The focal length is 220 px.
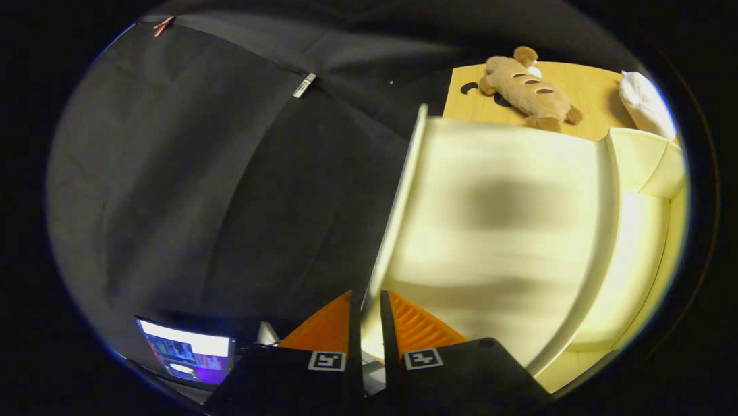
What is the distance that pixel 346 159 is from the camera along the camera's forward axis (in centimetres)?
71.7

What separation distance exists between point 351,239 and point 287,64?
72.4 cm

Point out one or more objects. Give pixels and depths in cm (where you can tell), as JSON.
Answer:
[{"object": "plush toy", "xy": [529, 90], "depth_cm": 25.3}, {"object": "storage box lid", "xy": [498, 222]}]

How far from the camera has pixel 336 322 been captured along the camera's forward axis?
101mm

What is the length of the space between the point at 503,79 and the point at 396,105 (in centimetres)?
47.4

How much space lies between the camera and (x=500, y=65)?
0.990ft

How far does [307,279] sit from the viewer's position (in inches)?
28.09

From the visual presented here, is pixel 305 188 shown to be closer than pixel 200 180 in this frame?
No

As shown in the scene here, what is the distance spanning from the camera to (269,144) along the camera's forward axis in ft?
1.87

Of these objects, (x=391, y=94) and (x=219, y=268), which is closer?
(x=219, y=268)

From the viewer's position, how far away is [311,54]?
0.51 metres

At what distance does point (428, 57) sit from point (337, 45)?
0.27 metres

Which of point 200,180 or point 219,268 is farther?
point 219,268

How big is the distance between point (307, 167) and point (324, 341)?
2.060 ft

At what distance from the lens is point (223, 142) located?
0.49 meters

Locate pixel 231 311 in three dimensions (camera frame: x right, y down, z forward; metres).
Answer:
(-0.463, 0.403, 0.559)

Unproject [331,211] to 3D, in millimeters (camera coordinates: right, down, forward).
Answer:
(-123, 12, 720)

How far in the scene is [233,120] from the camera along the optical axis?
0.49 meters
